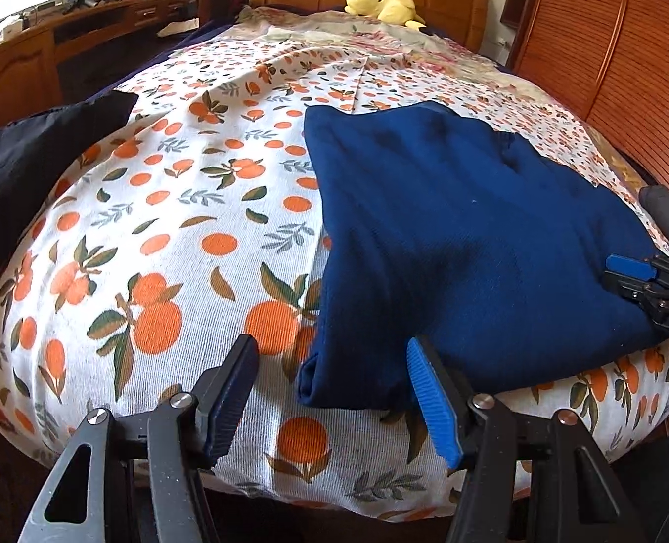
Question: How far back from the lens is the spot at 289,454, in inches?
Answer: Its depth is about 4.1 inches.

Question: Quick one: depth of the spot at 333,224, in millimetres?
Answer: 156 millimetres, roughly.

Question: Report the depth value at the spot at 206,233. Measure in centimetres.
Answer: Approximately 16.2 centimetres.

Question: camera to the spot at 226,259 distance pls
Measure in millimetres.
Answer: It's 151 millimetres away.

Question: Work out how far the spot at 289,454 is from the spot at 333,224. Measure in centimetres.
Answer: Close to 11.1 centimetres.

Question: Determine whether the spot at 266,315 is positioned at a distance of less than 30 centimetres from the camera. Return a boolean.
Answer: True

